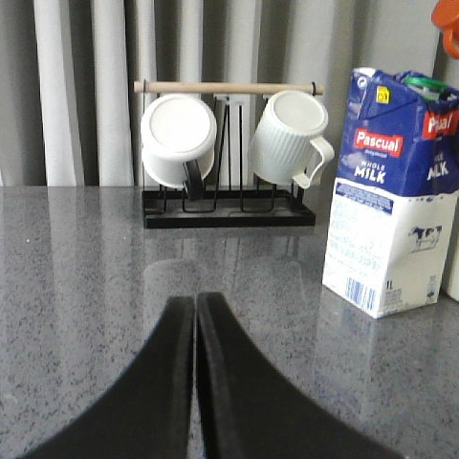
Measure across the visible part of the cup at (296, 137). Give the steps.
Real size ≈ 11.5 cm
Edge pixels: (277, 184), (314, 98)
Size in the image = √((314 - 277)² + (184 - 98)²) = 94 px
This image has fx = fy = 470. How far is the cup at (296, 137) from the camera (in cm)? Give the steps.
Distance = focal length · real size / size in the image = 470 · 11.5 / 94 = 57.5 cm
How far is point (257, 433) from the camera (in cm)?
6.2
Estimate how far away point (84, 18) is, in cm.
71.5
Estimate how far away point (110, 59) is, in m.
0.698
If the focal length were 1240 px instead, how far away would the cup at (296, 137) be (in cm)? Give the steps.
Distance = focal length · real size / size in the image = 1240 · 11.5 / 94 = 151.7 cm
